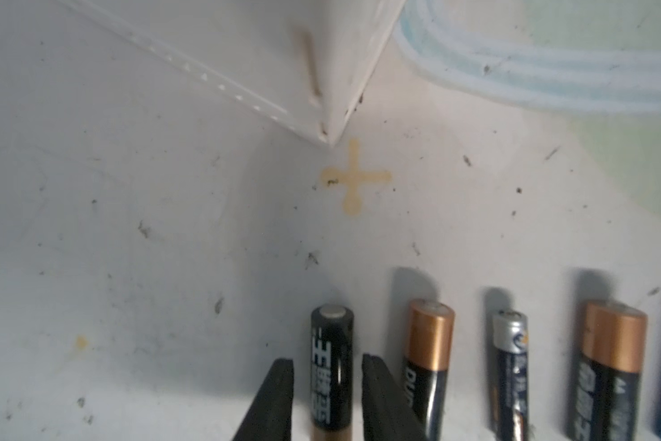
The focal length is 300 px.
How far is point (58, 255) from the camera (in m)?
0.11
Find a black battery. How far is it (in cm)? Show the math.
Location: (330, 345)
Endpoints: (310, 372), (352, 372)
Size in pixels = 352 - 310 = 42 px
True size: about 1.3 cm
Distance from the camera = focal length * true size / size in pixels = 300 * 1.3 / 42 = 9.3 cm
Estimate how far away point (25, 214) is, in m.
0.11
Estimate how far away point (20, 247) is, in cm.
10.8
